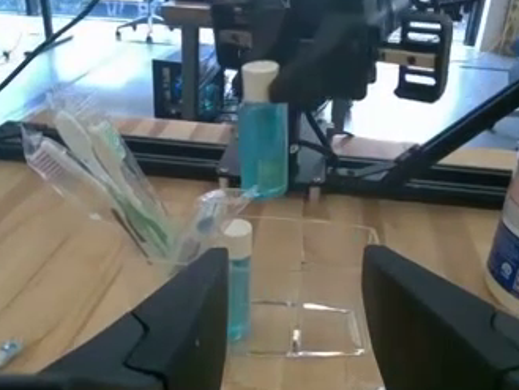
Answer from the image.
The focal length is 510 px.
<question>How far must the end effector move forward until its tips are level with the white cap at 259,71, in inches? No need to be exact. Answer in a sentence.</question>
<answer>The axial distance from the jaws to the white cap at 259,71 is 9 in.</answer>
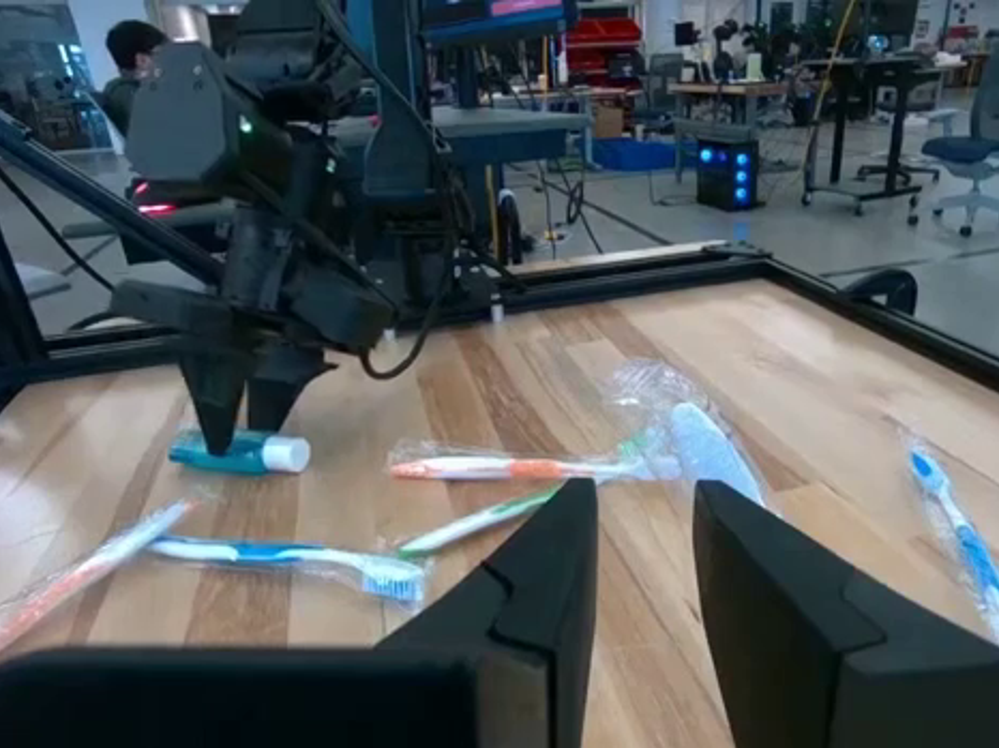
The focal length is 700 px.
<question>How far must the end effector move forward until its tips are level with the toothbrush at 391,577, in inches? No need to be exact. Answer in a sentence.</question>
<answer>The axial distance from the jaws to the toothbrush at 391,577 is 7 in.</answer>
